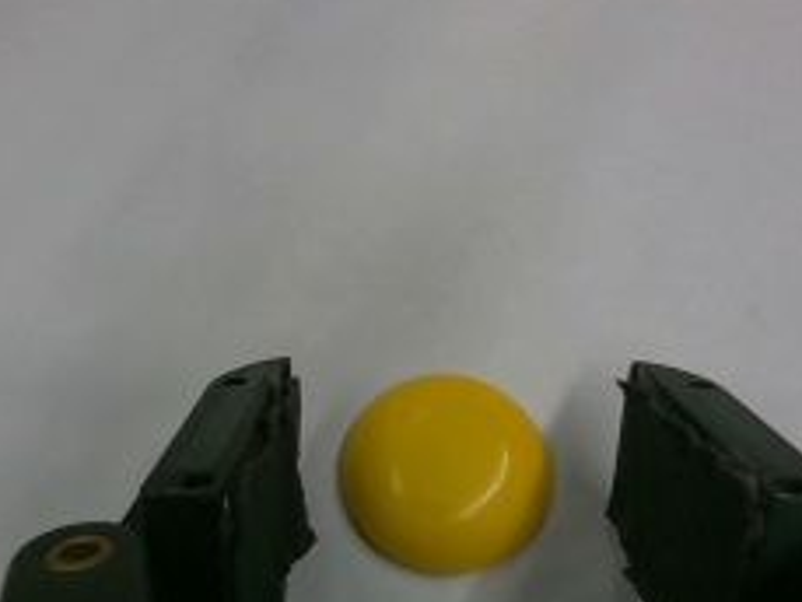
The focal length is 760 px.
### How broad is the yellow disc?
About 3 centimetres

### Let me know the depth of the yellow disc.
About 11 centimetres

